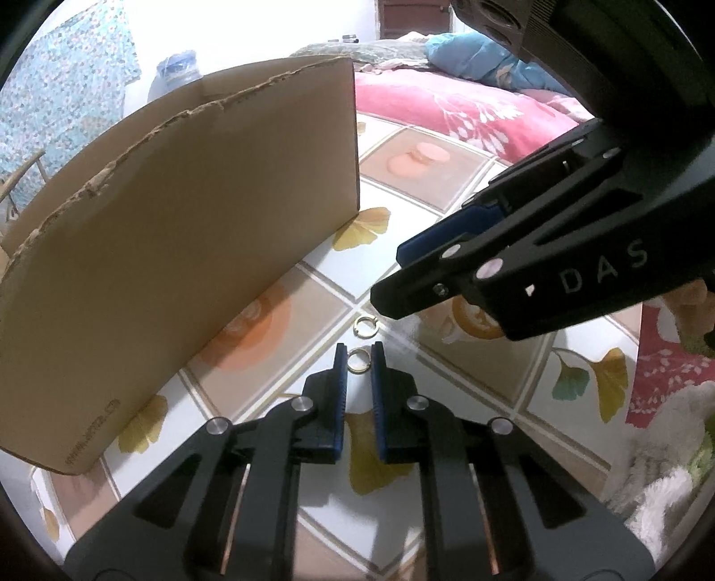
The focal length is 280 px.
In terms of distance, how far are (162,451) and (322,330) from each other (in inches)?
4.57

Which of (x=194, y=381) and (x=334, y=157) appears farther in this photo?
(x=334, y=157)

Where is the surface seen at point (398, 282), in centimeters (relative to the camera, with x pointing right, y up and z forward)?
(1.5, 0.1, 10.7)

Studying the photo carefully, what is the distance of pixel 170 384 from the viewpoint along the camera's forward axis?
121 mm

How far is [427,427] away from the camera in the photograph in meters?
0.069

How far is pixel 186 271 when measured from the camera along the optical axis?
0.105 m

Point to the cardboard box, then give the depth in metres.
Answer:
[179,250], 0.097 metres

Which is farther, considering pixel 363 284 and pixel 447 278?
pixel 363 284

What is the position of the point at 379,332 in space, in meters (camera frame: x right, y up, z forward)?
(0.010, -0.024, 0.139)

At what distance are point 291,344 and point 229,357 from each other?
1.42 inches

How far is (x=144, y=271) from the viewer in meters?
0.086

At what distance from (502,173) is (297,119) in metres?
0.108

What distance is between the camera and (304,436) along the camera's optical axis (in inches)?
2.74

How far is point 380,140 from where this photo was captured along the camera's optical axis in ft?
0.811

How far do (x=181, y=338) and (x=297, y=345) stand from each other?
2.49 inches

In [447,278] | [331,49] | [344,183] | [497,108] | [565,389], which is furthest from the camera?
[331,49]

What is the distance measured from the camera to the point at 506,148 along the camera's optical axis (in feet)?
0.861

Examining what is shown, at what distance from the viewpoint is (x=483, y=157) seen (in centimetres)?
22.1
